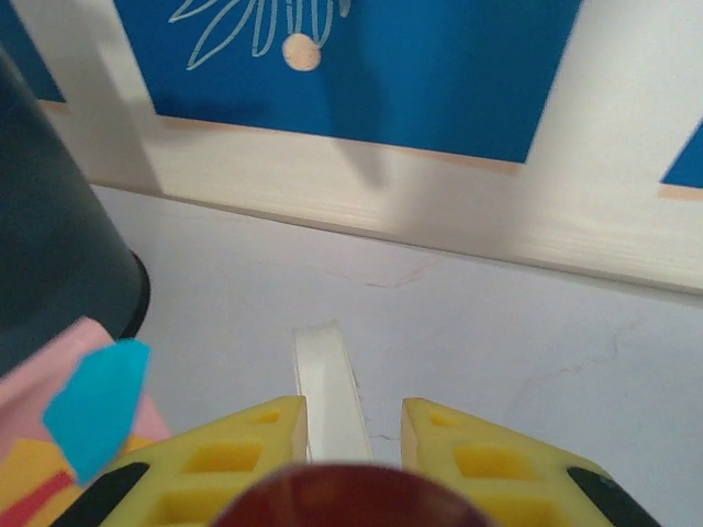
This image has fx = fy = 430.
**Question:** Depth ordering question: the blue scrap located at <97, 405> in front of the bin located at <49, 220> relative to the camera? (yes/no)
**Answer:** Yes.

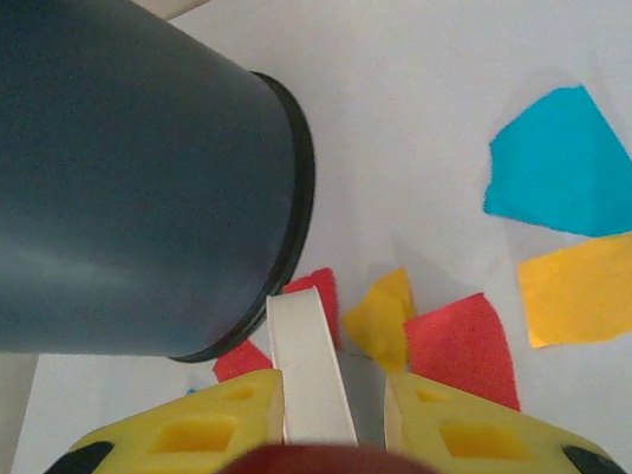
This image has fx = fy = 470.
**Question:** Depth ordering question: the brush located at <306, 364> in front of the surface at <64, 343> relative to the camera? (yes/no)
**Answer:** Yes.

